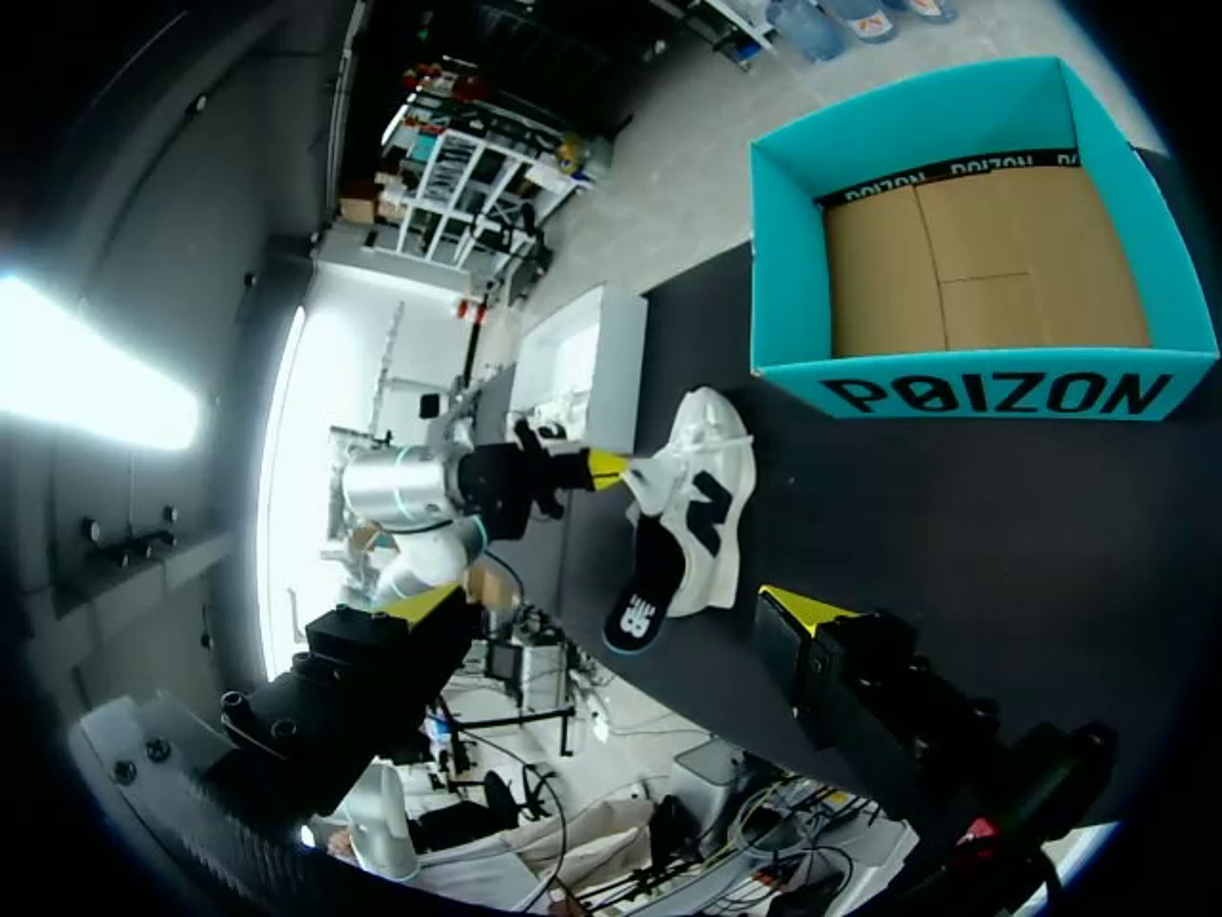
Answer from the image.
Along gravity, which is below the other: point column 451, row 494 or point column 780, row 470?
Point column 780, row 470
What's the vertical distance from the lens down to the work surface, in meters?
About 0.412 m
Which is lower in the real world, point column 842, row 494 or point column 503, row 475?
Point column 842, row 494
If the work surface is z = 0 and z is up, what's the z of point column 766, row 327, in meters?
About 0.141 m
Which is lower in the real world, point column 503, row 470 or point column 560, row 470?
Point column 560, row 470
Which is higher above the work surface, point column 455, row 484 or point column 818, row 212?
Point column 455, row 484
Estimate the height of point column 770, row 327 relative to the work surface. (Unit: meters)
About 0.134 m
